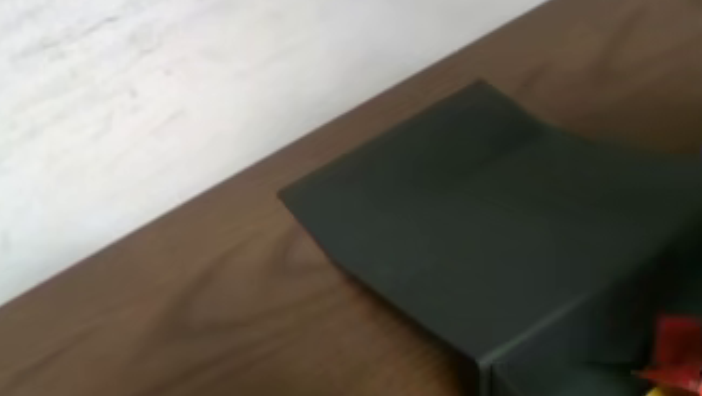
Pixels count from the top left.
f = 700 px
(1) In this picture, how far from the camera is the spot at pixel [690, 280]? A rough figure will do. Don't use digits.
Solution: Sixteen inches.
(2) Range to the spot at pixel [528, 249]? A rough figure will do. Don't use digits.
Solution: Sixteen inches.
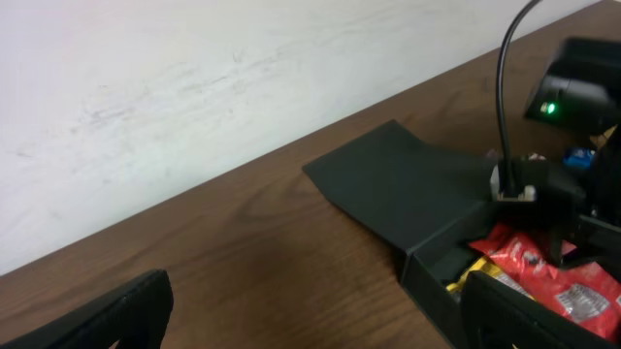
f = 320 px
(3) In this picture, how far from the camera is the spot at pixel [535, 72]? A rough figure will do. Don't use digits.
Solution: Twenty-six inches.
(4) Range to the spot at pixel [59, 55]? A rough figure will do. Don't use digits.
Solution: Fourteen inches.
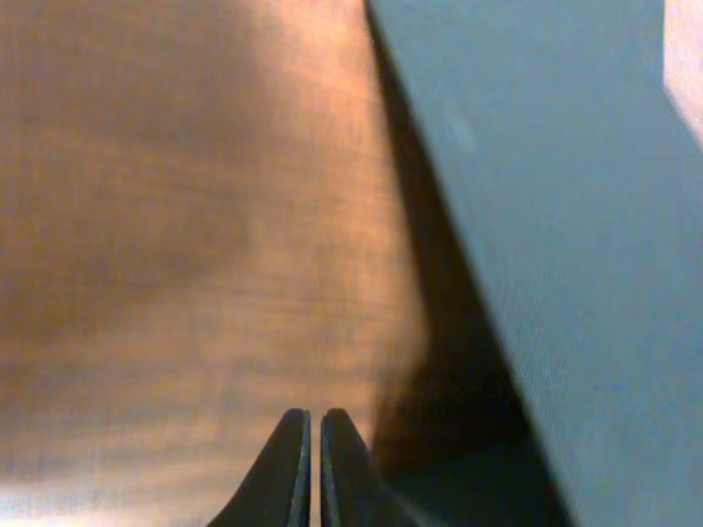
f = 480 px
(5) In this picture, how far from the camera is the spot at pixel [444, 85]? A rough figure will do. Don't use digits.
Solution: Six inches.
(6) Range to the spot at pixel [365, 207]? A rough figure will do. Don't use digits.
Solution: Six inches.
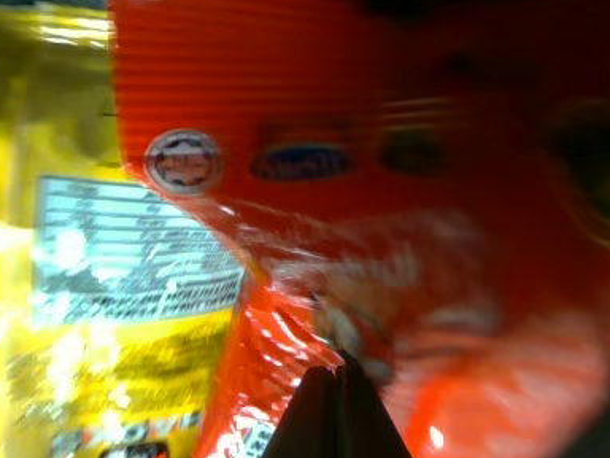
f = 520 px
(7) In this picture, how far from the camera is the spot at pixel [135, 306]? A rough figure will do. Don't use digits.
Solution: Four inches.
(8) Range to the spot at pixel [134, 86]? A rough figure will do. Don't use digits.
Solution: Four inches.
